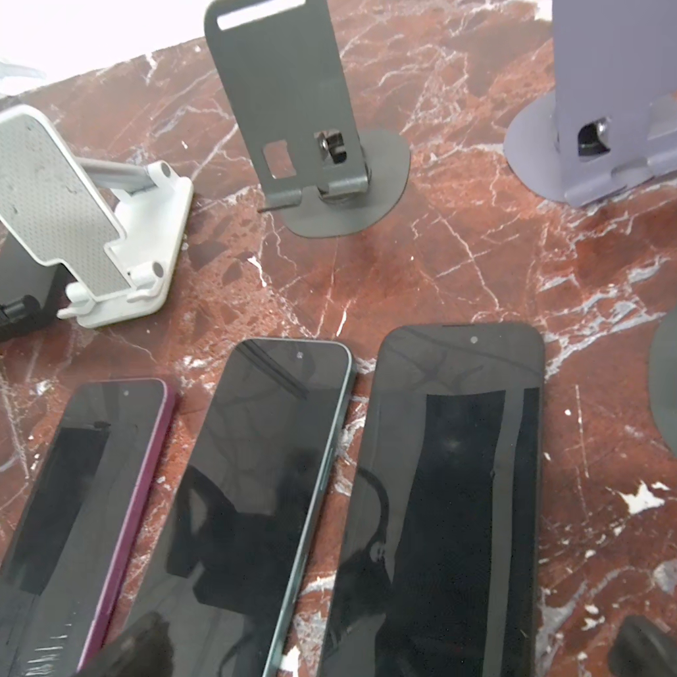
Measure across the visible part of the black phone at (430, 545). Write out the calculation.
Real span ≈ 7.0 cm
Edge pixels: (343, 541), (535, 550)
Apparent span = √((535 − 343)² + (550 − 541)²) = 192 px
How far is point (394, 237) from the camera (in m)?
0.242
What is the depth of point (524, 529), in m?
0.154
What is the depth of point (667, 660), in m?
0.077
